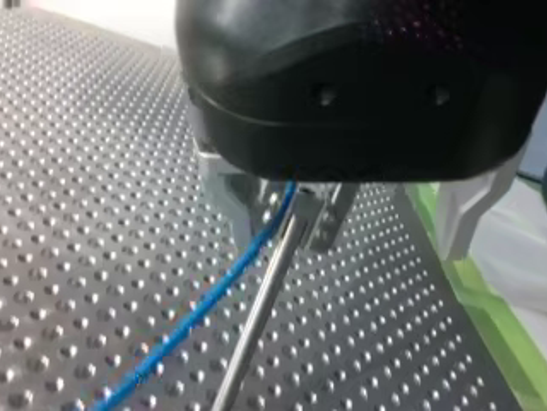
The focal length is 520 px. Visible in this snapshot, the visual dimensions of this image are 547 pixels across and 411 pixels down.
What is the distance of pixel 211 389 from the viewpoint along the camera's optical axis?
0.253 metres

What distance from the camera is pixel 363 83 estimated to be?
0.255 feet

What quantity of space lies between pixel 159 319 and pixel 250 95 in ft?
0.736

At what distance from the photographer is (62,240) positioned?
1.039 feet

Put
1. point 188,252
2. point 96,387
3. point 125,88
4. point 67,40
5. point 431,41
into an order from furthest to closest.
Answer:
point 67,40, point 125,88, point 188,252, point 96,387, point 431,41

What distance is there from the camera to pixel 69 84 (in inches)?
21.01

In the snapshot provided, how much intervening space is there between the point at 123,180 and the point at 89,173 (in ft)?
0.079

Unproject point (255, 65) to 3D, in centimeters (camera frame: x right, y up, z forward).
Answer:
(-0.3, 2.1, 7.8)

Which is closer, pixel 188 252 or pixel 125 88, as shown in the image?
pixel 188 252

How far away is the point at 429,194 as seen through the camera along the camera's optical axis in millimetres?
612

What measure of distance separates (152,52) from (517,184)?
0.614 meters

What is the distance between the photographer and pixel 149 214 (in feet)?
1.222

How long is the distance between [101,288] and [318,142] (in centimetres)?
23.6

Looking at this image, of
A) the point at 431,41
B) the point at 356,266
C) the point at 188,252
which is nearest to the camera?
the point at 431,41

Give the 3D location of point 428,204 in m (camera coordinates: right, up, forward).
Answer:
(0.176, 0.001, 0.581)

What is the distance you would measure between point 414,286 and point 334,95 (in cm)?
35.1

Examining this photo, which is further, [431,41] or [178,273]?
[178,273]

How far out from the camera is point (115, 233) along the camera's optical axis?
33.9 centimetres

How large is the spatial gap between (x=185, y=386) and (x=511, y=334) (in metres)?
0.266

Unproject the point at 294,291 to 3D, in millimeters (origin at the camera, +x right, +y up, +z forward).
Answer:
(14, -58, 346)

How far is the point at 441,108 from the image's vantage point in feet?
0.263

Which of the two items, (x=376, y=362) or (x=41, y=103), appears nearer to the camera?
(x=376, y=362)

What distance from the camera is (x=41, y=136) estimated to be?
1.380 feet
